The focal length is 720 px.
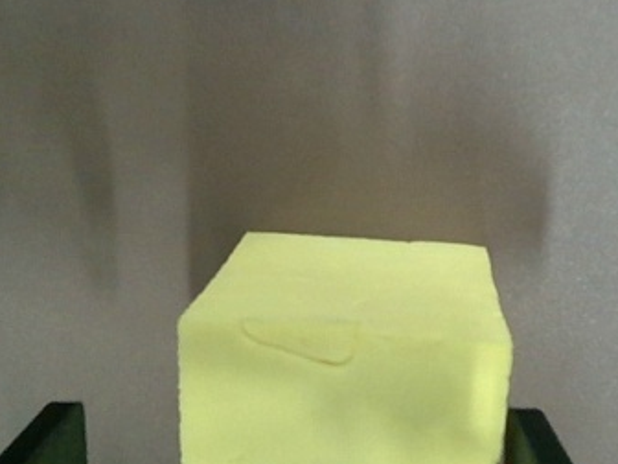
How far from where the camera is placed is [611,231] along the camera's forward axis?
0.589 ft

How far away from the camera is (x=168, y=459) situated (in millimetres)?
216

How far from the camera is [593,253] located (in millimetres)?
182

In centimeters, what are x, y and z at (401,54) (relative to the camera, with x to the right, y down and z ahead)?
(2.3, -4.4, 17.4)

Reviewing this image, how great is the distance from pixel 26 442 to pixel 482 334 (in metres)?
0.09

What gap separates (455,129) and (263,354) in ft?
0.26

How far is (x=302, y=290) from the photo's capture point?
5.97 inches

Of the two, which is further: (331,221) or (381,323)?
(331,221)

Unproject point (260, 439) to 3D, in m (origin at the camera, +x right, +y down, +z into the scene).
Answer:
(-0.009, 0.040, 0.141)

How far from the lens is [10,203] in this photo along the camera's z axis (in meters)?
0.20

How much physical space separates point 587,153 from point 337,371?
0.289 feet

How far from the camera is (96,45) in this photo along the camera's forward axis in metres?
0.18

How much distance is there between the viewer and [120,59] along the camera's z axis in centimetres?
18.4

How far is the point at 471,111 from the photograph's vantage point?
0.576 feet

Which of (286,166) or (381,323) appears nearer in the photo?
(381,323)

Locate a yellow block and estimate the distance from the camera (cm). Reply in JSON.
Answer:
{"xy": [348, 415], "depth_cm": 13.8}

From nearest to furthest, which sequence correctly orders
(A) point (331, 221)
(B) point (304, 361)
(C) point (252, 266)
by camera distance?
(B) point (304, 361)
(C) point (252, 266)
(A) point (331, 221)
